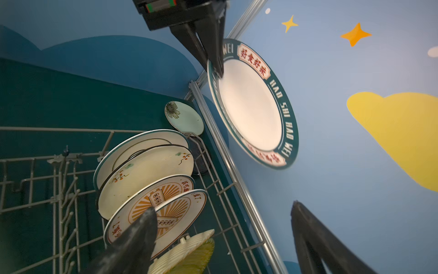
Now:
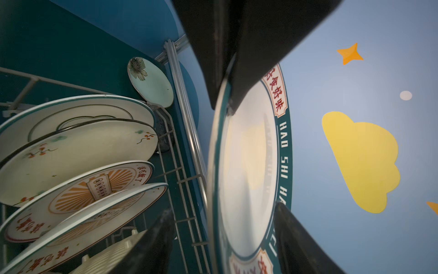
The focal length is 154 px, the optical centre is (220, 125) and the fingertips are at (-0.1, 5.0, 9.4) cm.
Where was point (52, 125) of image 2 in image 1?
[124, 159]
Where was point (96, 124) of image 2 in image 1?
[149, 152]
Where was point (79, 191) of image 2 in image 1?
[145, 205]
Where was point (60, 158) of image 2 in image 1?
[131, 181]
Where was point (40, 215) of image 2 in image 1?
[124, 224]
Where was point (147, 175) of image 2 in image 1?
[190, 189]
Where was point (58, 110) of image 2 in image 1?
[127, 146]
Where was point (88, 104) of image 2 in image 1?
[143, 140]
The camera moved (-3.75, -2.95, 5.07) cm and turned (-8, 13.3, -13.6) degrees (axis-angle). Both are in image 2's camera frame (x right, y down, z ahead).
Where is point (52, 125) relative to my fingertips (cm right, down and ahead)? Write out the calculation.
Same point in image 1: (124, 159)
Lens distortion: small, but non-square pixels can throw off triangulation
Estimated depth ≈ 17.6 cm
Right of the camera = (x - centre x) × depth / focal length = (52 - 220) × 17.6 / 154 = -19.2 cm
Down from the camera = (y - centre y) × depth / focal length = (125 - 125) × 17.6 / 154 = 0.0 cm
From the fingertips = (right, down, depth) - fingertips = (-19.2, 0.0, 17.6) - (-0.1, 5.0, 9.4) = (-19.1, -5.0, 8.2) cm
Is that point where the fingertips would close? no
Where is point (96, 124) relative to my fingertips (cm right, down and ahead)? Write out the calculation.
Same point in image 1: (149, 152)
Lens distortion: small, but non-square pixels can throw off triangulation
Estimated depth ≈ 20.7 cm
Right of the camera = (x - centre x) × depth / focal length = (96 - 220) × 20.7 / 154 = -16.7 cm
Down from the camera = (y - centre y) × depth / focal length = (124 - 125) × 20.7 / 154 = -0.1 cm
From the fingertips = (right, down, depth) - fingertips = (-16.7, -0.1, 20.7) - (-0.1, 5.0, 9.4) = (-16.6, -5.1, 11.3) cm
Is that point where the fingertips would close? no
